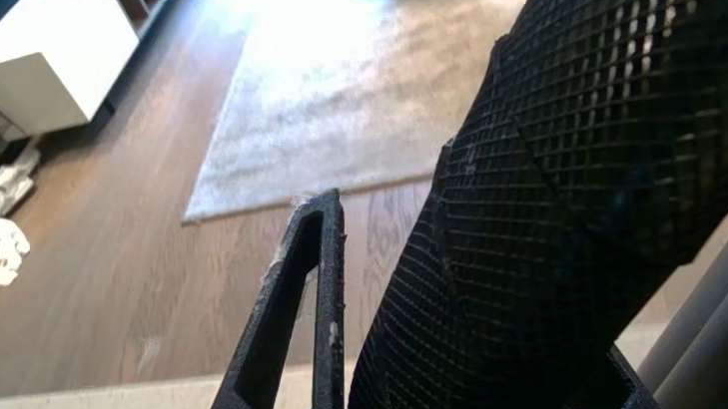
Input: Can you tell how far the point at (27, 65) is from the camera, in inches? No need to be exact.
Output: 94 inches
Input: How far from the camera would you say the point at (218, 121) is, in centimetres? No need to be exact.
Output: 239 centimetres
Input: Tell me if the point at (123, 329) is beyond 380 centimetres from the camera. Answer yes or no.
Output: No
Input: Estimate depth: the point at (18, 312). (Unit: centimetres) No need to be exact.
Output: 198 centimetres
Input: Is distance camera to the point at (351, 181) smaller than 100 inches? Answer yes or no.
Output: Yes
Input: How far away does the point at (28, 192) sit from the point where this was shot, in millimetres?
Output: 2507 millimetres
